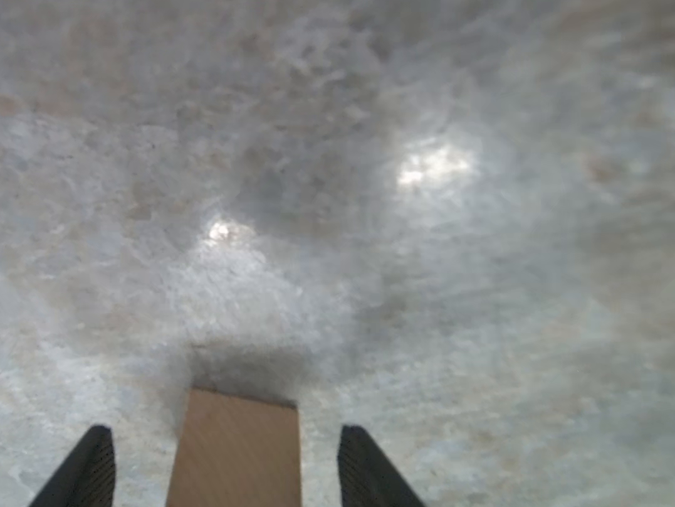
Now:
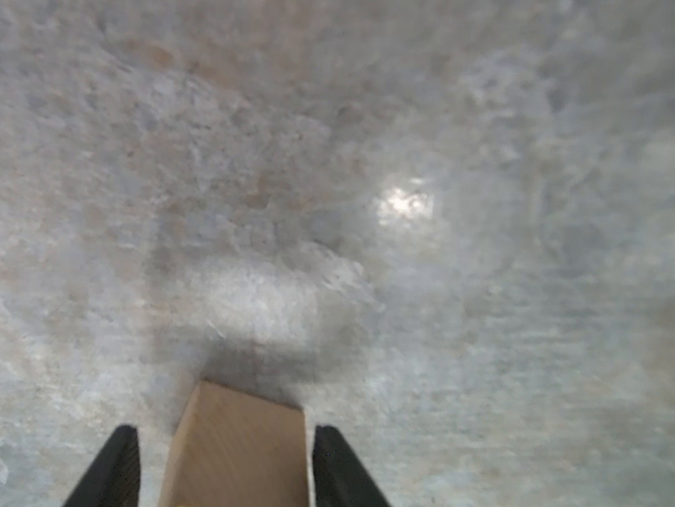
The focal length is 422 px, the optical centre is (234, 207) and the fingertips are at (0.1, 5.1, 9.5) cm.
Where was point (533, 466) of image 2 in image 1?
[524, 424]
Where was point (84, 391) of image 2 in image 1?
[67, 413]
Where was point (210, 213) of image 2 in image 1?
[104, 232]
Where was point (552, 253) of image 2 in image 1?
[447, 203]
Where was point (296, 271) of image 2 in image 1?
[203, 271]
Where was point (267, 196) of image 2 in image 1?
[147, 207]
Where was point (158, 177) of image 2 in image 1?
[48, 210]
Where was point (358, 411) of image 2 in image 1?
[319, 395]
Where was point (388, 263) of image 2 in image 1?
[286, 246]
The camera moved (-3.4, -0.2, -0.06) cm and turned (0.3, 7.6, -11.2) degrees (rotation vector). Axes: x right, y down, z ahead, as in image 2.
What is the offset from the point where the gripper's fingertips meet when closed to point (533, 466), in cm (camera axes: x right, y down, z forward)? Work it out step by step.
Match in image 1: (524, 424)
Lens distortion: small
With the camera's turn undone = (524, 424) rotated by (-0.3, -7.6, 11.2) degrees = (406, 455)
Shift in x = 406 − 533 = -127 px
Pixels from centre = 406 − 234 = 172 px
Depth = (focal length × move right − pixels from centre × move ahead) / shift = (422 × (-3.4) − 172 × (-0.06)) / (-127) = (-1434.8 − (-10.32)) / (-127) = -1424.48 / (-127) = 11.2 cm
Right of the camera ≈ 8.0 cm
Down from the camera ≈ 6.4 cm
From the fingertips = (right, down, depth) − fingertips = (8.0, 6.4, 11.2) − (0.1, 5.1, 9.5) = (7.9, 1.3, 1.7) cm
Would closing now pinch that exact spot? no
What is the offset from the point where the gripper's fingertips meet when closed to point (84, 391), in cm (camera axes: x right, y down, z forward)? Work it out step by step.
Match in image 1: (67, 413)
Lens distortion: small
With the camera's turn undone = (67, 413) rotated by (-0.3, -7.6, 11.2) degrees = (-43, 386)
Shift in x = -43 − 84 = -127 px
Pixels from centre = -43 − 234 = -277 px
Depth = (focal length × move right − pixels from centre × move ahead) / shift = (422 × (-3.4) − (-277) × (-0.06)) / (-127) = (-1434.8 − 16.62) / (-127) = -1451.42 / (-127) = 11.4 cm
Right of the camera ≈ -4.0 cm
Down from the camera ≈ 4.6 cm
From the fingertips = (right, down, depth) − fingertips = (-4.0, 4.6, 11.4) − (0.1, 5.1, 9.5) = (-4.1, -0.5, 1.9) cm
Would closing now pinch that exact spot? no
